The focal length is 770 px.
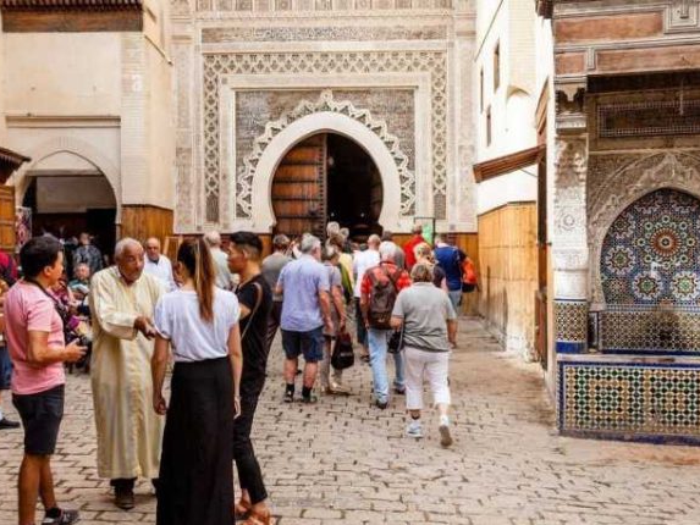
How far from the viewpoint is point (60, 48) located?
12262 millimetres

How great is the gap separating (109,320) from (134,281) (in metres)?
0.32

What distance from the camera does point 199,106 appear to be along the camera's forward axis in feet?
45.1

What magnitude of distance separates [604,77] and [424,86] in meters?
8.04

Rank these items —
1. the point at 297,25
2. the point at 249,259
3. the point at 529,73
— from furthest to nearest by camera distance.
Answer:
the point at 297,25 > the point at 529,73 > the point at 249,259

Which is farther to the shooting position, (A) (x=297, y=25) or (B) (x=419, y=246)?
(A) (x=297, y=25)

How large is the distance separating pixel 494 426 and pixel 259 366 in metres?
2.90

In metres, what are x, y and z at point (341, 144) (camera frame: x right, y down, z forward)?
(-0.19, -2.67, 17.50)

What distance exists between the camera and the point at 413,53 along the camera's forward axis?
13.6 meters

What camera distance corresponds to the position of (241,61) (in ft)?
45.1

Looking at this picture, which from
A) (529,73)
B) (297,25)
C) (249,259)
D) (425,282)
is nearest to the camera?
(249,259)

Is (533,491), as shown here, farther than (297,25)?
No

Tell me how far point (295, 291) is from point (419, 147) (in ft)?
24.4

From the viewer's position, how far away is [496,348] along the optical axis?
10.2 metres

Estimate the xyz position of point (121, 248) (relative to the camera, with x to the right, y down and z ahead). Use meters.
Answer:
(-1.22, -0.08, 4.13)

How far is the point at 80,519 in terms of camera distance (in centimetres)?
398

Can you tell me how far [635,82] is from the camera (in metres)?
6.12

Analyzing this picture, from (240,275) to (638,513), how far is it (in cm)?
255

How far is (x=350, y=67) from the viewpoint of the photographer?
13.6 m

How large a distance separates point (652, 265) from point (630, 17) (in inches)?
82.1

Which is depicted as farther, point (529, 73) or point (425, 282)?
point (529, 73)

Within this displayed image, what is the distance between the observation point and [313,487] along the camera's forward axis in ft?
14.9

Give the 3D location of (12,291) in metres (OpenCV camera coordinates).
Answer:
(-1.56, 0.13, 3.58)
